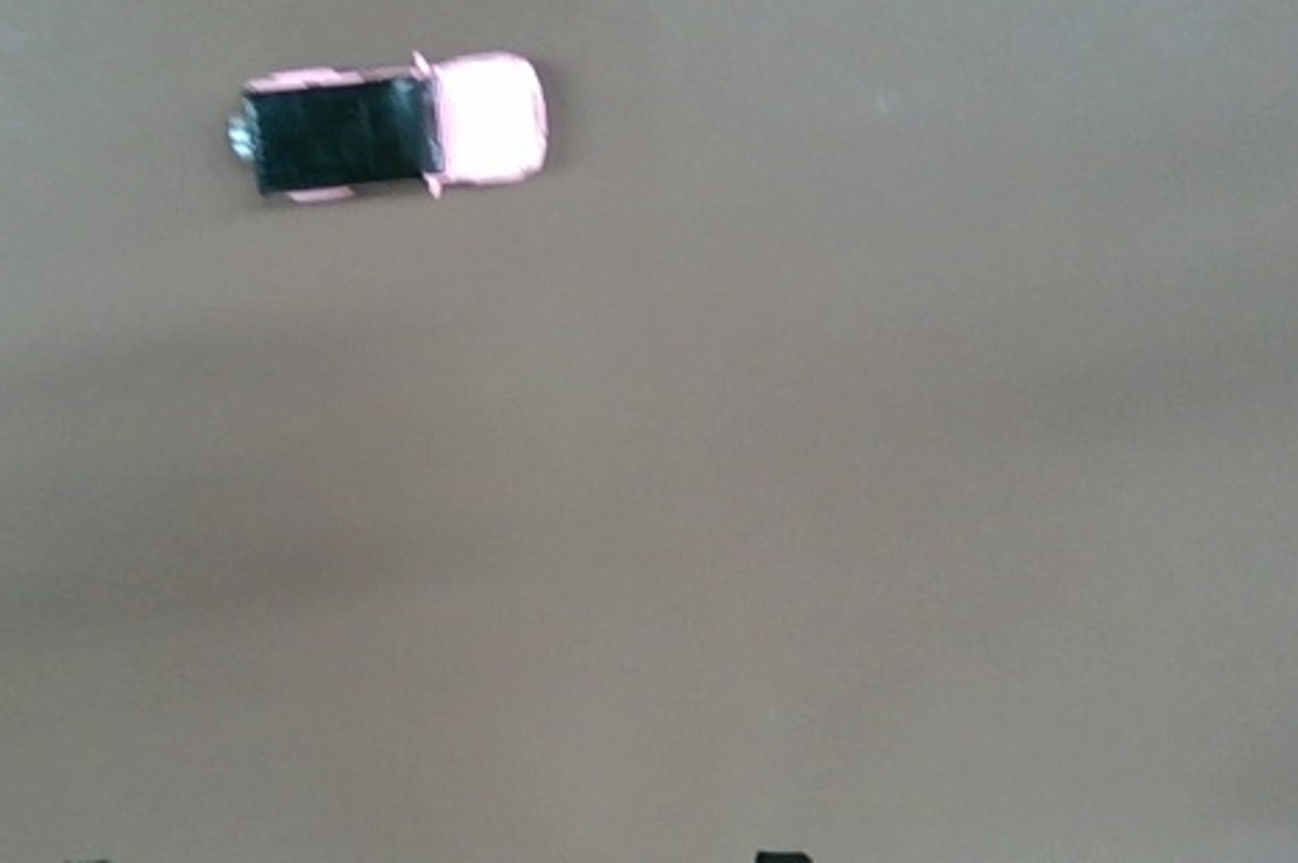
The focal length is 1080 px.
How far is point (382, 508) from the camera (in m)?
0.549
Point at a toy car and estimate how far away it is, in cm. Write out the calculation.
Pixel: (385, 126)
Opposite edges: (226, 134), (546, 119)
Apparent size = √((546 − 226)² + (134 − 119)²) = 320 px
Real size ≈ 13.8 cm
Depth = focal length × real size ÷ apparent size = 1080 × 13.8 ÷ 320 = 46.6 cm
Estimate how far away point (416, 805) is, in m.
0.612
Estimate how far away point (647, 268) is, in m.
0.506
